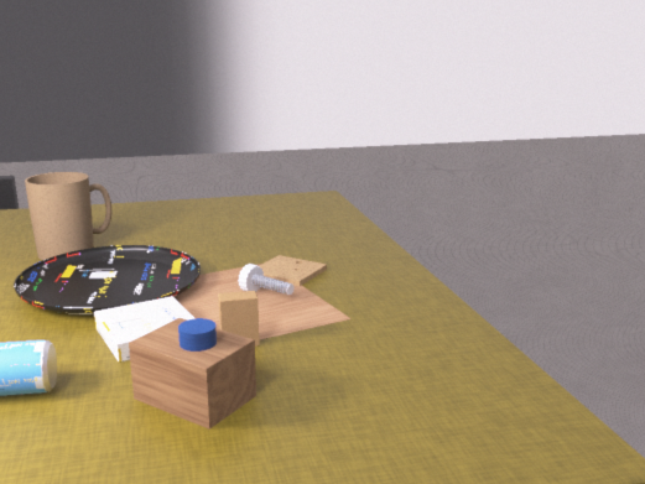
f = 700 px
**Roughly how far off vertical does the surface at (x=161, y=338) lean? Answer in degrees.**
~90 degrees

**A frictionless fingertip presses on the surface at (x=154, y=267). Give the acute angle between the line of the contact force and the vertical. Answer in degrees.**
~1 degree

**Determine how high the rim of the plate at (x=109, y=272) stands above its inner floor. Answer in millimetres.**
~16 millimeters

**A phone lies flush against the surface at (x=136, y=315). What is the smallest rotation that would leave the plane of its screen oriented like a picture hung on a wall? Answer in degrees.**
~90 degrees

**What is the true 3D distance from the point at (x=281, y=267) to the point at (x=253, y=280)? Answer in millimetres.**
~91 millimeters

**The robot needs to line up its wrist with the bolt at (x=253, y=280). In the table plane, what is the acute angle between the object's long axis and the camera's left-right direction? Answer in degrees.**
~36 degrees

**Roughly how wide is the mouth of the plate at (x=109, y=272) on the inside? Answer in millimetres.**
~252 millimeters

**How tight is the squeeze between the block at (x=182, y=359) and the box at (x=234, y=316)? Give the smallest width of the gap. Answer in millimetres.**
~61 millimeters

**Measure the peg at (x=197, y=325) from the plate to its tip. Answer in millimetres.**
~18 millimeters

